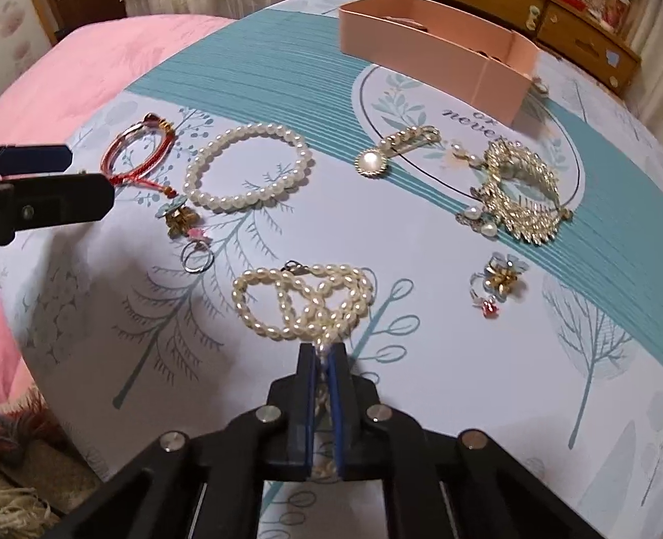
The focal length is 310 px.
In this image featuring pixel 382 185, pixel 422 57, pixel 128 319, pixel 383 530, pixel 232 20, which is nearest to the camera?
pixel 383 530

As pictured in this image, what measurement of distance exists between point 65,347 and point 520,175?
0.994 feet

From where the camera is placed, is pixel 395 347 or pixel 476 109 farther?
pixel 476 109

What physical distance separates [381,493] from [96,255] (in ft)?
0.66

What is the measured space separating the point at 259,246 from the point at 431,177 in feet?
0.35

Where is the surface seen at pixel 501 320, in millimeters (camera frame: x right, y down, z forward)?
(84, 25, 136)

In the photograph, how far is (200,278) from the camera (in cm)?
14.5

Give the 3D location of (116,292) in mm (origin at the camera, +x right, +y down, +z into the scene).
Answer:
(-118, 12, 141)

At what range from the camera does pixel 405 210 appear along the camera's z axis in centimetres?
16.2

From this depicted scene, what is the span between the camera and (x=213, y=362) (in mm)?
127

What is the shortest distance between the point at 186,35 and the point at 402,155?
0.73 metres

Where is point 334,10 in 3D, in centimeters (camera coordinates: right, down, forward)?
(0.7, -34.1, 30.2)

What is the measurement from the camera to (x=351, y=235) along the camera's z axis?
155 mm

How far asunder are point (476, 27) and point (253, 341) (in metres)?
0.36

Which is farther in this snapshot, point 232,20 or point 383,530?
point 232,20

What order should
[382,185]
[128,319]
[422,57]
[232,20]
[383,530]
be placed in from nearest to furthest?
[383,530], [128,319], [382,185], [422,57], [232,20]

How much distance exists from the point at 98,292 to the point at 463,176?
0.752ft

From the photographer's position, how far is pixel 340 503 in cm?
10.2

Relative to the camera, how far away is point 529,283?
14.5 cm

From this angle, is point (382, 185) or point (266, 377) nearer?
point (266, 377)

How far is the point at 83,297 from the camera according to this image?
0.14 m

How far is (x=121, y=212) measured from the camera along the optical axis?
0.16 meters

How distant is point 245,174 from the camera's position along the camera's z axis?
0.17m
